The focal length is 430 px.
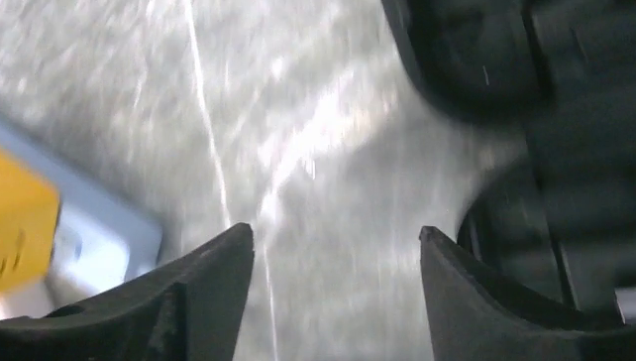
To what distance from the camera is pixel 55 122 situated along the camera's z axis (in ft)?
0.826

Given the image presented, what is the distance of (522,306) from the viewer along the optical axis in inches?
2.93

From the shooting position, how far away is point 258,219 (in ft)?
0.711

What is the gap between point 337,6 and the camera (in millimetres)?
170

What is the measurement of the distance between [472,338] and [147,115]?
19.7 cm

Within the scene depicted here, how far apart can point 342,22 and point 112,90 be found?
0.130m

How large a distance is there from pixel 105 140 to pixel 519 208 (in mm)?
211

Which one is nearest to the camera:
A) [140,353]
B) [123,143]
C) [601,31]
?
[140,353]

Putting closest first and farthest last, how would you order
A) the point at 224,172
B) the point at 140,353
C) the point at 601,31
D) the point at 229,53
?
the point at 140,353
the point at 601,31
the point at 229,53
the point at 224,172

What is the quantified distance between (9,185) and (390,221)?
17.9cm

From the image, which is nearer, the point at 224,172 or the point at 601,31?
the point at 601,31

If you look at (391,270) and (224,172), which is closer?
(391,270)

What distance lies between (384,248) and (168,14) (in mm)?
146

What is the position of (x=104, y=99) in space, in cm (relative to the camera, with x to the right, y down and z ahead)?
(-11.1, -4.2, 23.2)

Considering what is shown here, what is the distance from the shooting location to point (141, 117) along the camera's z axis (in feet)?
0.743

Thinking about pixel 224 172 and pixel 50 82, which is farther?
pixel 50 82

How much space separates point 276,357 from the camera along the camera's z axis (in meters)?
0.241

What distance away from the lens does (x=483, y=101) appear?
138 mm

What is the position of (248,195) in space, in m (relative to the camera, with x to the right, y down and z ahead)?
(-0.034, 0.008, 0.215)

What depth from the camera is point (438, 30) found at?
14.0cm

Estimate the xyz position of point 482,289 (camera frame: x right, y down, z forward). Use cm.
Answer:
(3.4, 2.2, 8.5)

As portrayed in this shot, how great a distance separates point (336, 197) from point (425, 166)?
4.4 centimetres

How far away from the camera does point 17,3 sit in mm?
236
